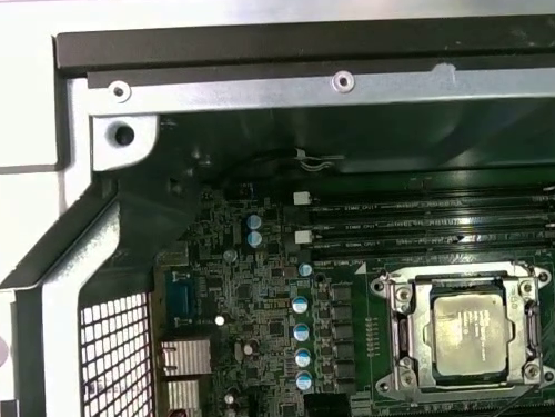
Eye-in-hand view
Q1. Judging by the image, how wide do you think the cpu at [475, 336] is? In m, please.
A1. Roughly 0.043 m

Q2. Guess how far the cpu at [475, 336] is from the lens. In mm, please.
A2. Roughly 239 mm

